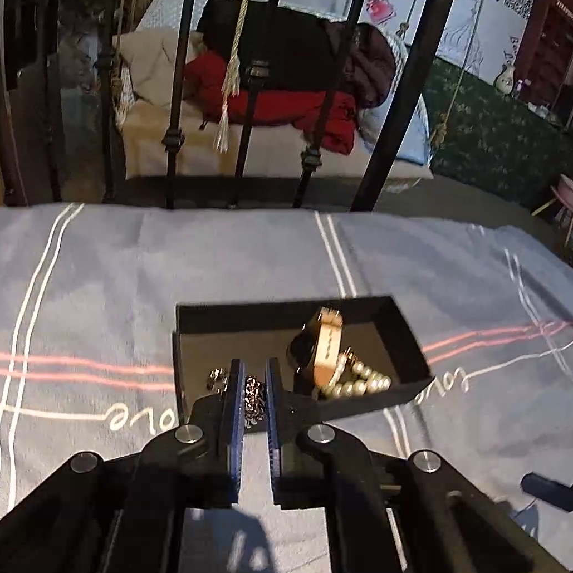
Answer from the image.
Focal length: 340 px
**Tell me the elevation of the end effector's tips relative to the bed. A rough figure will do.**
I'd estimate 0.12 meters.

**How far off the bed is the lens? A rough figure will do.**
The camera is at 0.24 meters.

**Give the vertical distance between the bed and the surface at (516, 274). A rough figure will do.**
It's 0.02 meters up.

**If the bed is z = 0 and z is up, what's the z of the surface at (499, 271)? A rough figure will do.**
It's 0.02 meters up.

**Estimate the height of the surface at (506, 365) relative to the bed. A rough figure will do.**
Its height is 0.02 meters.

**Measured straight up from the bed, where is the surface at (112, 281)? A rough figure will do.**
It's 0.00 meters up.

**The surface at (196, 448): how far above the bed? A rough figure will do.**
It's 0.16 meters up.

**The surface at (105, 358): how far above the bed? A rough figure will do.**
It's 0.00 meters up.

